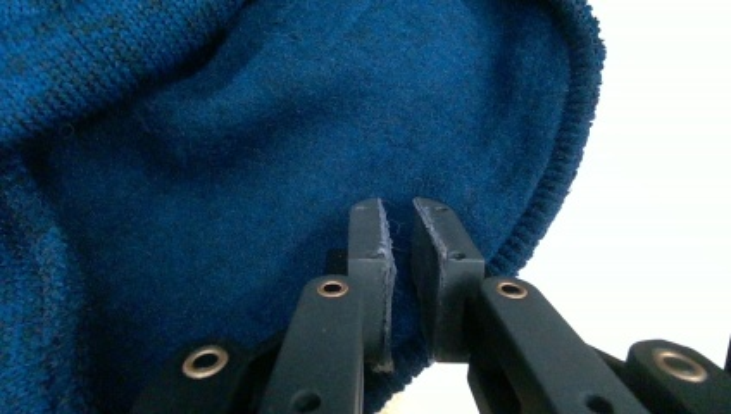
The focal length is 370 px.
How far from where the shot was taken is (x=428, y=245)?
84 millimetres

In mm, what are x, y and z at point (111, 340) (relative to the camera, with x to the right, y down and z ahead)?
(-64, 34, 93)

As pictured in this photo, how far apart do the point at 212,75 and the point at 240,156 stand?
0.025 m

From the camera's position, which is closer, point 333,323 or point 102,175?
point 333,323

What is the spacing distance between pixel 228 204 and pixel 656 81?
0.165 meters

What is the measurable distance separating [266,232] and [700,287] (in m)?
0.148

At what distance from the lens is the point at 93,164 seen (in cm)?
9.7

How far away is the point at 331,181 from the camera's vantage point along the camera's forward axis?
105 mm

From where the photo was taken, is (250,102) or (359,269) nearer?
(359,269)

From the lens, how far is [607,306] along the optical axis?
0.402 ft

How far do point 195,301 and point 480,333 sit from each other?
70 millimetres

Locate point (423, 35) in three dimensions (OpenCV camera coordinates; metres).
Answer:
(0.018, -0.053, 0.115)

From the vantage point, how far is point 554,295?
0.120 meters

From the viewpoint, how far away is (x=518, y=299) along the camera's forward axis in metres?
0.067

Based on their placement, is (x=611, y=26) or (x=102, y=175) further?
(x=611, y=26)

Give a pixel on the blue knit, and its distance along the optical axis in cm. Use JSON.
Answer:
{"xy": [259, 130], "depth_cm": 10.1}

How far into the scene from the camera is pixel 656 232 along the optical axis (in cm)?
13.1

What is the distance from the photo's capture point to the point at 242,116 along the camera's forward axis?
98mm
